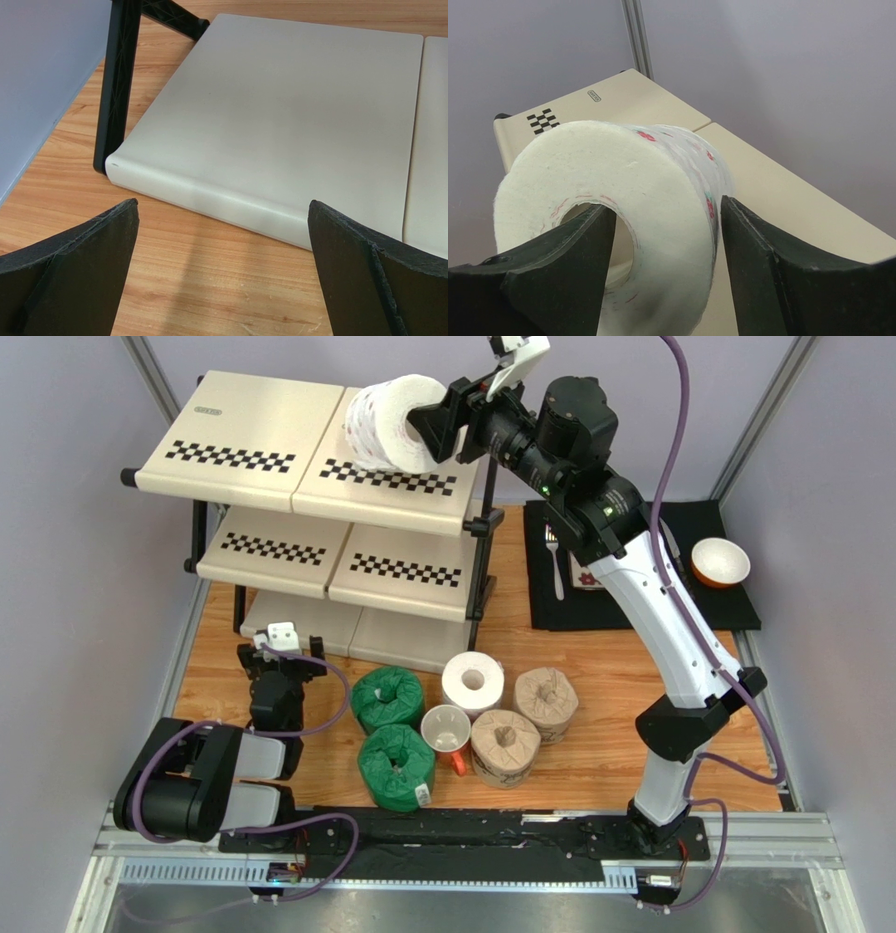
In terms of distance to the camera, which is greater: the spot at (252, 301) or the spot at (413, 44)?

spot at (413, 44)

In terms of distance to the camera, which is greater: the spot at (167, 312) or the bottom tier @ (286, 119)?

bottom tier @ (286, 119)

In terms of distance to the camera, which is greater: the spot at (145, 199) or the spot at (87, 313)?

spot at (145, 199)

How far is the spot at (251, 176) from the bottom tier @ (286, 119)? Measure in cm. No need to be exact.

7

